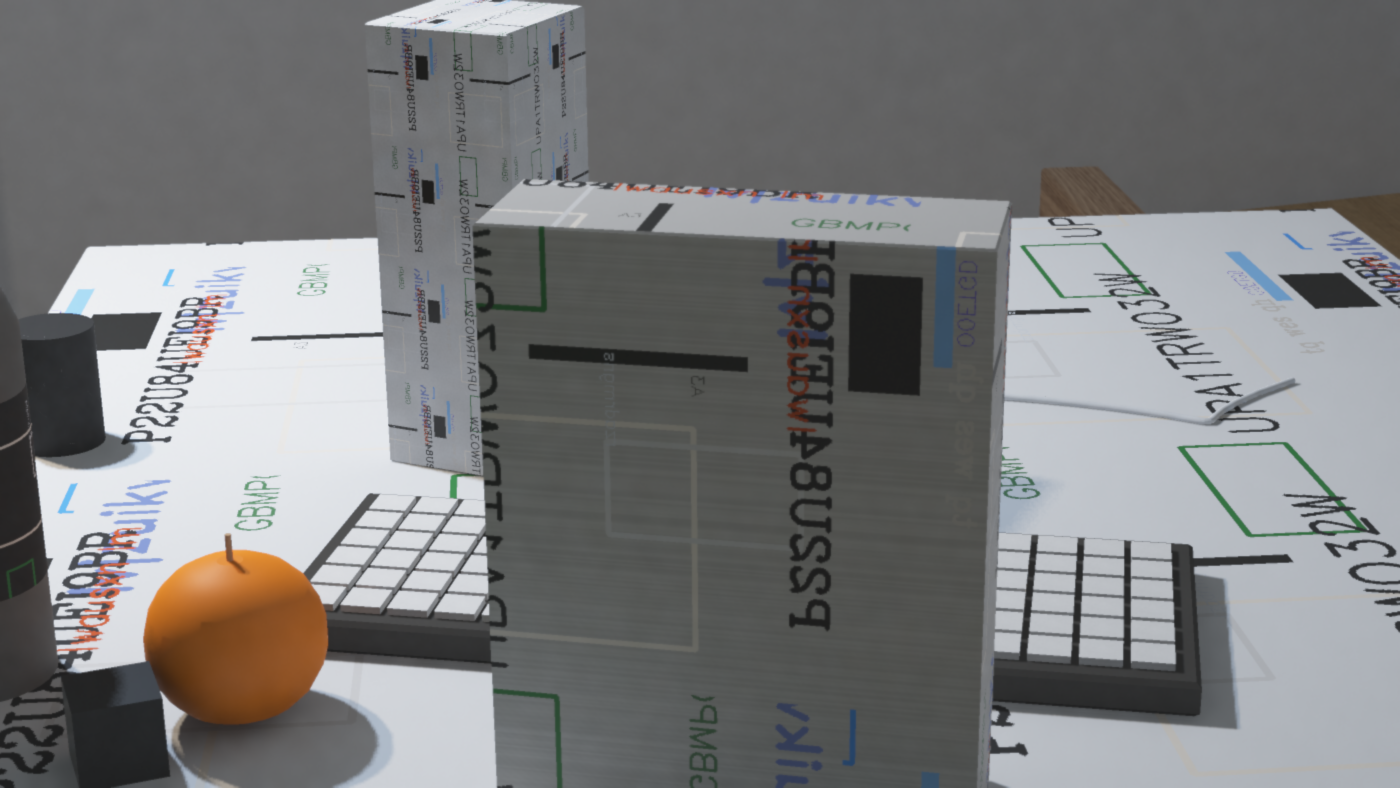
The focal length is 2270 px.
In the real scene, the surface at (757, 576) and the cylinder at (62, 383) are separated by four hundred eighty-two millimetres, point to point.
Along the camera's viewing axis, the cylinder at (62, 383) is one thousand seventy-four millimetres out.
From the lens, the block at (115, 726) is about seven hundred eighty-two millimetres away.
